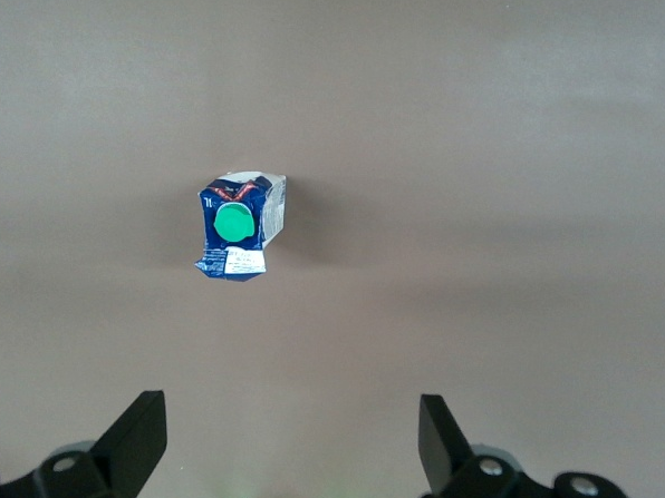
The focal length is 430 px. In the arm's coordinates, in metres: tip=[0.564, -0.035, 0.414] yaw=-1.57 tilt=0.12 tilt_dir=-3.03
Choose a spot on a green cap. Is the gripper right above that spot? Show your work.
Green cap: at (234, 224)
Spot straight below the gripper: (309, 221)
Offset right in the picture ≈ -0.061 m
Offset up in the picture ≈ 0.031 m
Picture right, in the arm's axes = (cos(yaw), sin(yaw)) = (cos(-1.57), sin(-1.57)) = (0.001, -1.000)
Picture up, in the arm's axes = (-sin(yaw), cos(yaw)) = (1.000, 0.001)
Move = offset right × picture right + offset up × picture up = -0.061 × (0.001, -1.000) + 0.031 × (1.000, 0.001) = (0.031, 0.061) m
Goal = tip + move = (0.564, -0.035) + (0.031, 0.061) = (0.595, 0.026) m
Length of the move = √(0.031² + 0.061²) = 0.068 m
Lined up (within 0.02 m)? 0.068 ≥ 0.02, so no
